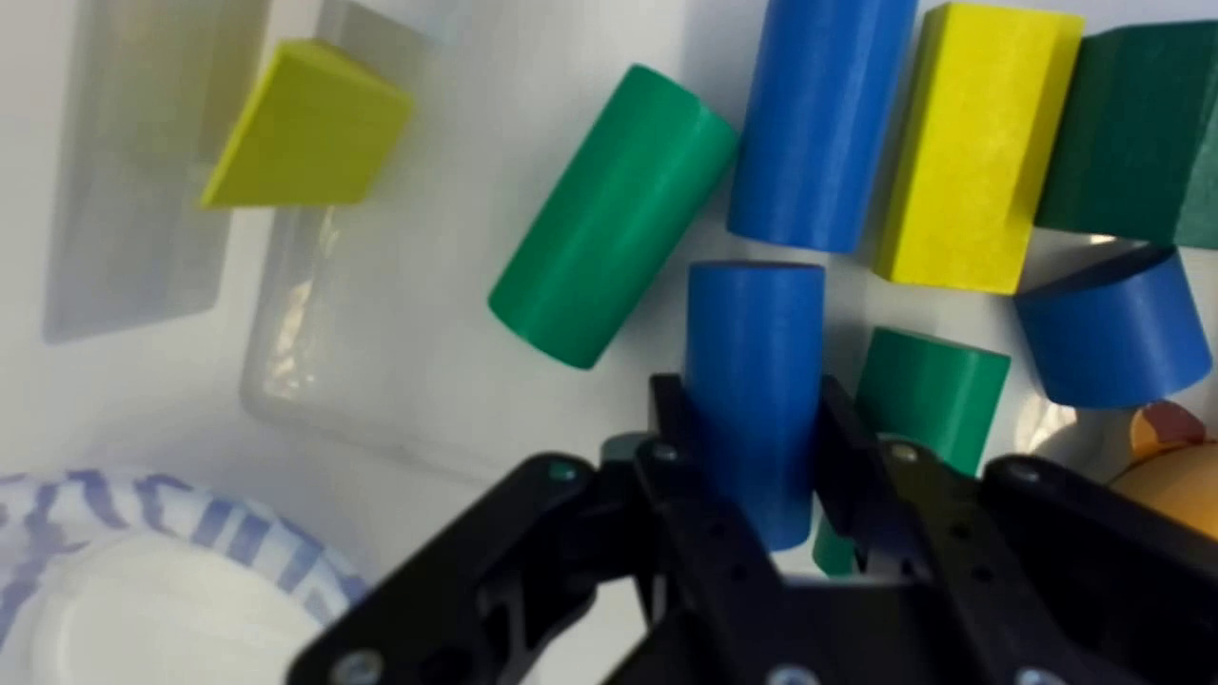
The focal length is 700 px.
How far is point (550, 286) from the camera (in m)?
0.147
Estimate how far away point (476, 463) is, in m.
0.190
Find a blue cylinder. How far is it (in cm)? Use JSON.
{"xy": [755, 301], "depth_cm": 14.2}
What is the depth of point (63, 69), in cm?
17.0
